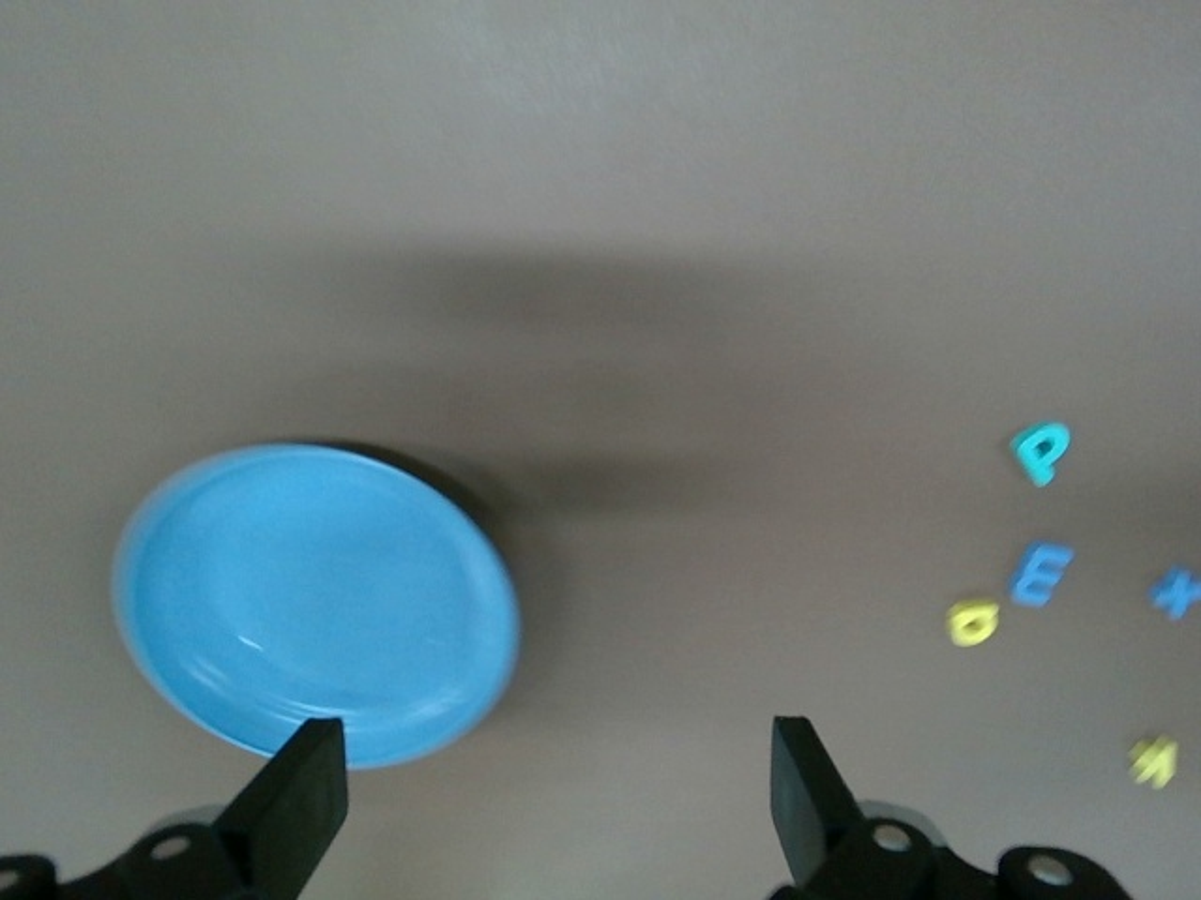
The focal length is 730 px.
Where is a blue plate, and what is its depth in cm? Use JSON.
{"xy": [297, 582], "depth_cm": 39.0}
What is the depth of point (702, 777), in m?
0.466
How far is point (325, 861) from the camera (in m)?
0.479
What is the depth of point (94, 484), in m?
0.366
